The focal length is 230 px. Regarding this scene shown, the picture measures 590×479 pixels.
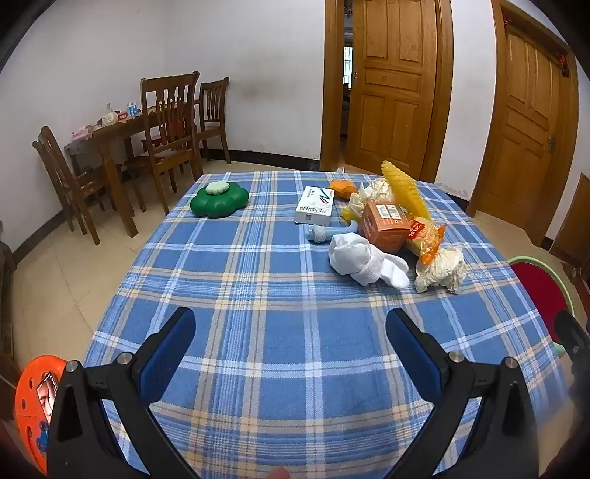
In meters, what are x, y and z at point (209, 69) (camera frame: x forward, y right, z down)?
(1.680, -0.842, -1.768)

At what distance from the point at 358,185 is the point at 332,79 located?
1510 mm

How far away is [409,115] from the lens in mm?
1499

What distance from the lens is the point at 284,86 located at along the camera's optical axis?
158.9cm

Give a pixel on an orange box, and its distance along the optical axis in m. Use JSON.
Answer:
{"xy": [385, 225], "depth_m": 0.231}

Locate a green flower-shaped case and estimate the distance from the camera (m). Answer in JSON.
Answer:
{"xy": [219, 201], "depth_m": 0.326}

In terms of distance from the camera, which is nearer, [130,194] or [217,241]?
[217,241]

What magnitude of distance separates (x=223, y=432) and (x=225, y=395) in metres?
0.032

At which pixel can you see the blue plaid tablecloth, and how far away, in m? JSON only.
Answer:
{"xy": [258, 295], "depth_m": 0.222}

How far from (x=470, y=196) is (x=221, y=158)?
247.0 centimetres

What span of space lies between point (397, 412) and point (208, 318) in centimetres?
18.6

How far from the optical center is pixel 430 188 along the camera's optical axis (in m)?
0.449

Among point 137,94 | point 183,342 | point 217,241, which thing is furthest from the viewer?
point 137,94

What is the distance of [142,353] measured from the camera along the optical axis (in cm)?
6.3

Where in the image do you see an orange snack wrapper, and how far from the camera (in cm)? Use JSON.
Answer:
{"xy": [426, 236], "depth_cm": 21.9}

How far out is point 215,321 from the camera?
196 mm

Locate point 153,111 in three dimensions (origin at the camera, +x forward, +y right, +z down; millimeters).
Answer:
(1006, -840, -799)

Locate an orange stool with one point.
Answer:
(33, 409)

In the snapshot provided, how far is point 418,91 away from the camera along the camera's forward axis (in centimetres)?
132.5

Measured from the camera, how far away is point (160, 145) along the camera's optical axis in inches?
43.01

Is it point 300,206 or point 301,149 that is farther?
point 301,149

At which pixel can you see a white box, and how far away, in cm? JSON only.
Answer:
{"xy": [315, 206], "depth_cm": 32.0}

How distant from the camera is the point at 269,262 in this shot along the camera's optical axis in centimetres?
26.0
